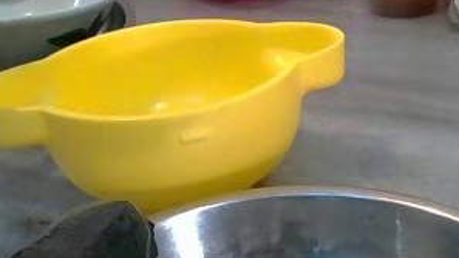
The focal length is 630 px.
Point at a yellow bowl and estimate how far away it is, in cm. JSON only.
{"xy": [232, 82], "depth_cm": 29.7}
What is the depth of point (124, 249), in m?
0.086
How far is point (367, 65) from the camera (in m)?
0.389
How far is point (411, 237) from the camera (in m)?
0.198
